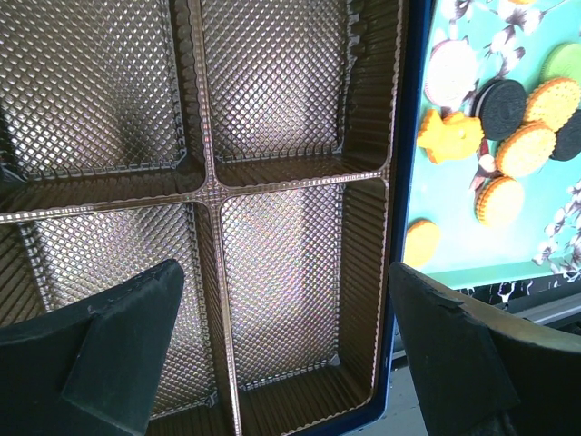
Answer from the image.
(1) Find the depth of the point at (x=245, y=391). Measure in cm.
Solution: about 26.9 centimetres
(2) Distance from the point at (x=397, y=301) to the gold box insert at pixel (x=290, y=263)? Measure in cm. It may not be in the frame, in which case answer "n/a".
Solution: about 11.7 centimetres
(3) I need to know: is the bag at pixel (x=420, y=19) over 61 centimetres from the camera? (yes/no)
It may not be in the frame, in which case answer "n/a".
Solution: n/a
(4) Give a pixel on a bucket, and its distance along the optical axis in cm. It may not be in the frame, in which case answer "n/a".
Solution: n/a
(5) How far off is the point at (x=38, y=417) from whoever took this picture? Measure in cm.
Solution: about 6.7 centimetres
